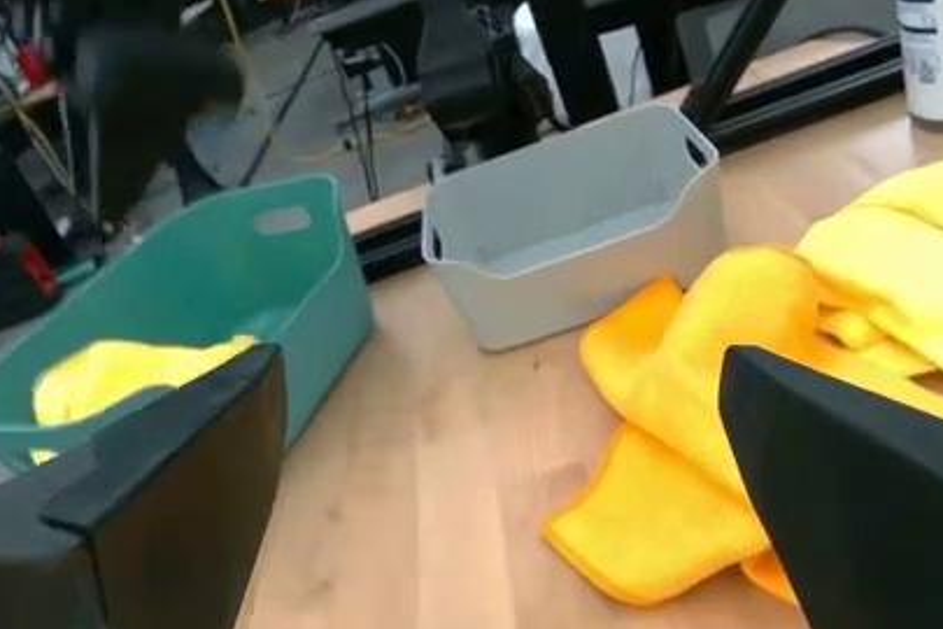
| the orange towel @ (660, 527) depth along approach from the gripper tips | 16.7 centimetres |
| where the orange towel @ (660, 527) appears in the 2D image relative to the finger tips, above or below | Below |
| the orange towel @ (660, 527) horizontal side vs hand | Right |
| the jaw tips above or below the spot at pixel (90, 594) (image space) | Above |
